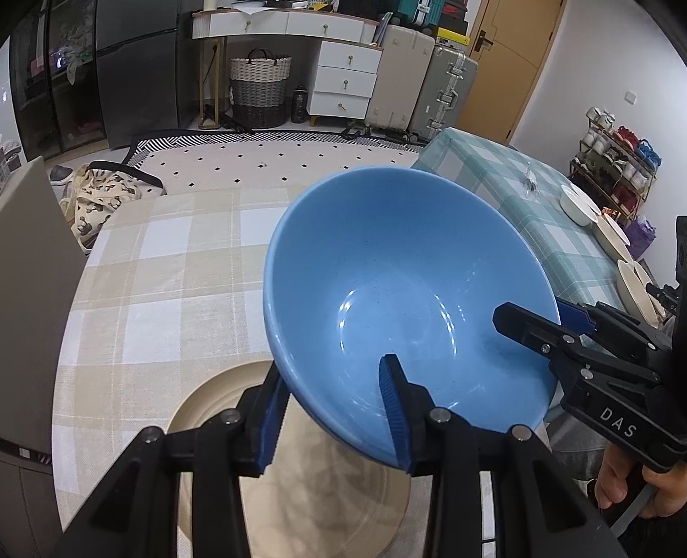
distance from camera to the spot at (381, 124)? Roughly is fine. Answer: It's 156 cm away.
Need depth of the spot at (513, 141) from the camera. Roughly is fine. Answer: I'd estimate 229 cm.
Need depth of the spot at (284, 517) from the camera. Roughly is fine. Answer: About 16 cm.
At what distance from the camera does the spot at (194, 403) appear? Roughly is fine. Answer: The spot at (194, 403) sits about 19 cm away.
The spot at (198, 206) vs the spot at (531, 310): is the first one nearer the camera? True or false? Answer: False.
